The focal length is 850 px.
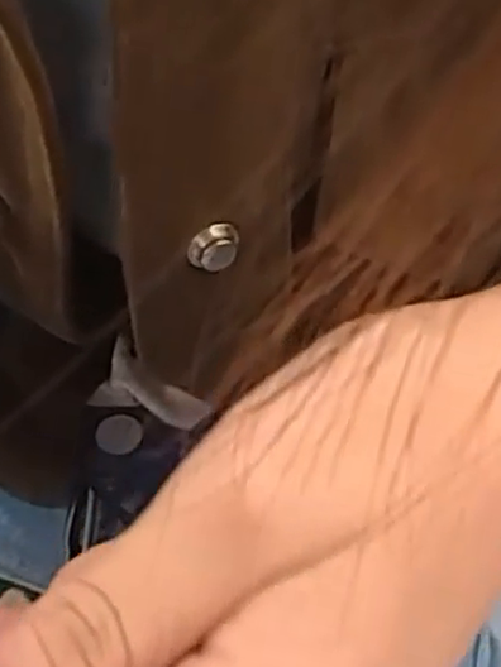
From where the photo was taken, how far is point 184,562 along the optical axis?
10.3cm

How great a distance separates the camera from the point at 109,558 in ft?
0.353

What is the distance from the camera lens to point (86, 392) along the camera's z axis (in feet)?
0.880

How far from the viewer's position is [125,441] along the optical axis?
0.298m

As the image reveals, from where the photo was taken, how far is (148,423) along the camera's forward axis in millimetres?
295

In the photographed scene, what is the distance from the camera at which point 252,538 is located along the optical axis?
0.100 m

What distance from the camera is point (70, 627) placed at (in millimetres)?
103

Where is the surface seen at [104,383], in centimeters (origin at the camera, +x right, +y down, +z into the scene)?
(-4.8, 1.6, 27.0)

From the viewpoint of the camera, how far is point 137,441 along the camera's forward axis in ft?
0.976

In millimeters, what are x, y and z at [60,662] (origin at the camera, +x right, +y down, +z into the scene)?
(-23, 40, 101)

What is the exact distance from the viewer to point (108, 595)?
0.104 meters
